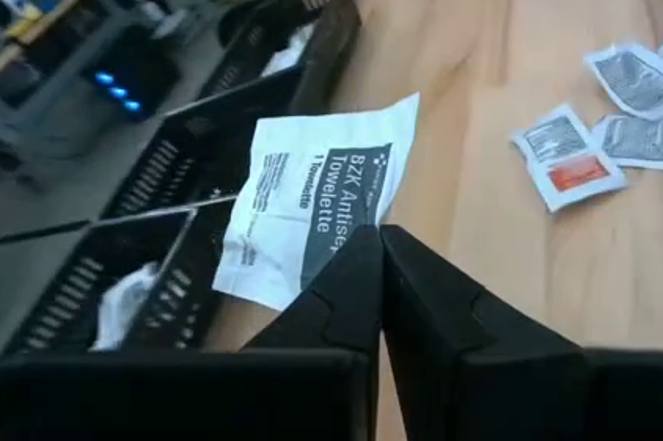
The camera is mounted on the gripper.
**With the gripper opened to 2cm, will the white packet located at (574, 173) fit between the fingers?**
nope

